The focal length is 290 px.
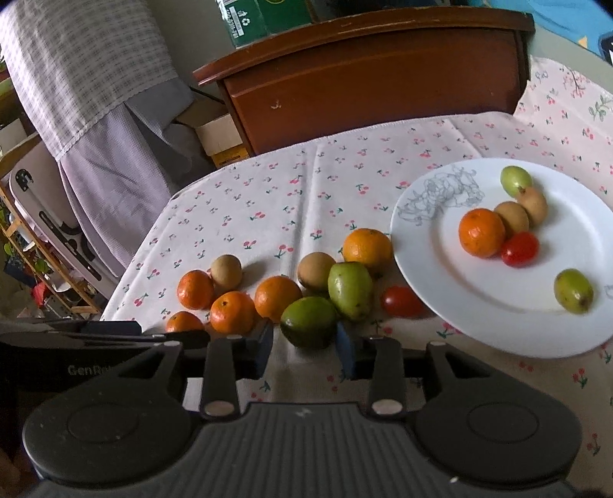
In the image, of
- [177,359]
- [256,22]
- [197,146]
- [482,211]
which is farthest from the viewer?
[197,146]

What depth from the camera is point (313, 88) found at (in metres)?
0.342

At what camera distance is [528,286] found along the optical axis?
137 millimetres

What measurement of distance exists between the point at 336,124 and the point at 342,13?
13.06 inches

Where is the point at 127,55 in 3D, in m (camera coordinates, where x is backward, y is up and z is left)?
(-0.395, 0.422, 0.367)

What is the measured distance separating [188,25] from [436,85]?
708 mm

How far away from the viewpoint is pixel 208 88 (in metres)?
0.712

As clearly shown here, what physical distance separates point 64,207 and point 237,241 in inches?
25.46

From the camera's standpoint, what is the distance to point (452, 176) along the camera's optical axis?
22.6 cm

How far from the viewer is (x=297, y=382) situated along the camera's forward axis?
154mm

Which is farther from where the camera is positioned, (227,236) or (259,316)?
(227,236)

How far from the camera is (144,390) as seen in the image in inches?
2.23

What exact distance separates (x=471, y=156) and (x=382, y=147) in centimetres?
11.0

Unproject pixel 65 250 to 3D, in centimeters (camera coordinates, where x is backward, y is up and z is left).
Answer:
(-59.8, 2.0, 67.1)

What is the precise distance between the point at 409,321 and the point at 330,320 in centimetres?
4.8

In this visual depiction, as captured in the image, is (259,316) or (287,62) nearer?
(259,316)

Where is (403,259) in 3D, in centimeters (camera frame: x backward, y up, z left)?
(-17.5, -0.1, -6.4)

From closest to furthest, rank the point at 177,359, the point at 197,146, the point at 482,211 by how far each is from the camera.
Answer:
the point at 177,359 < the point at 482,211 < the point at 197,146

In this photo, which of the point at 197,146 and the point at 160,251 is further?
the point at 197,146

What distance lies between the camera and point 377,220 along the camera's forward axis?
0.773 feet

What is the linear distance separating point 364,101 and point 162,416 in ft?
1.332

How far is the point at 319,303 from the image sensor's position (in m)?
0.163

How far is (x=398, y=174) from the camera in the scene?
10.78 inches
